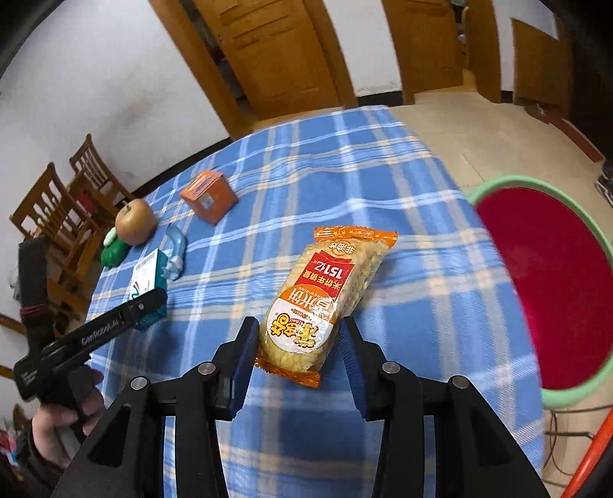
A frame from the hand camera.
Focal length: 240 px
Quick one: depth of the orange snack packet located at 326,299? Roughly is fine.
About 12 centimetres
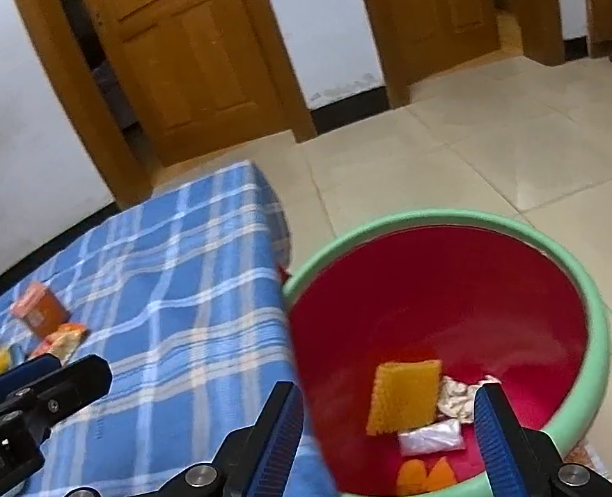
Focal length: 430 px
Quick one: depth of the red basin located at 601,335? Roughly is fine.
About 19 centimetres
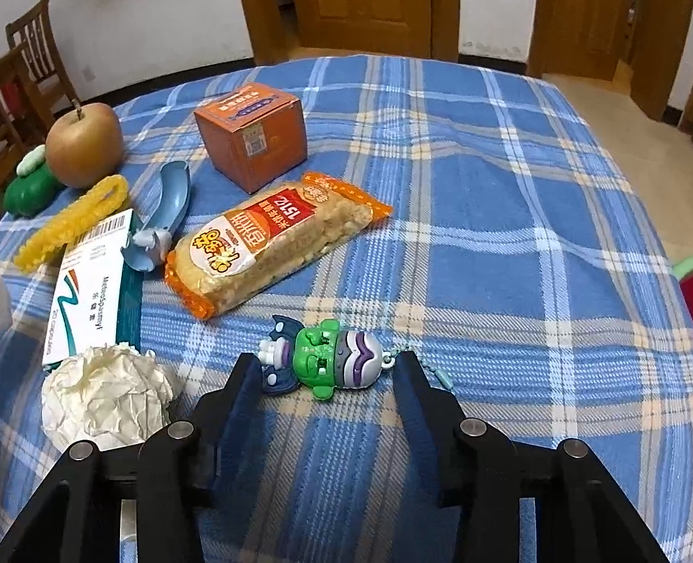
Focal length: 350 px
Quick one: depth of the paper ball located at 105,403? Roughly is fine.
About 8 centimetres
